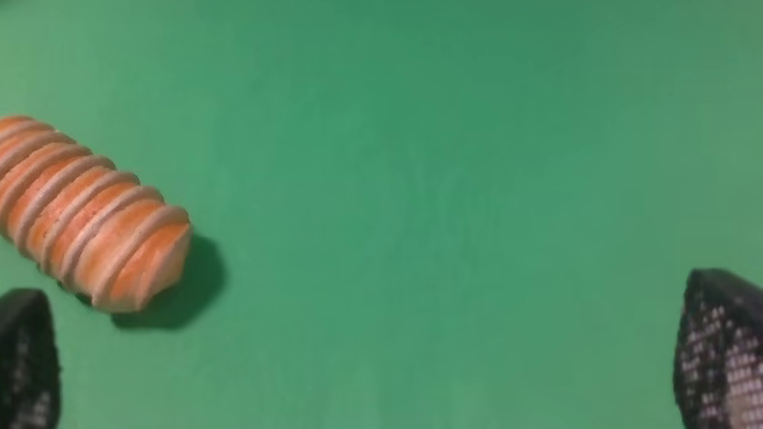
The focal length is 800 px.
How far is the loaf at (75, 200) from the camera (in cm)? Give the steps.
True size ≈ 6.1 cm
Endpoints: (35, 260), (105, 157)
Apparent size = √((105 - 35)² + (260 - 157)²) = 125 px
Depth = focal length · true size / apparent size = 800 · 6.1 / 125 = 39.0 cm
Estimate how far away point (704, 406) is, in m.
0.112
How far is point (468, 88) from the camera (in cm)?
50.7
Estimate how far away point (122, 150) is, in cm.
47.5
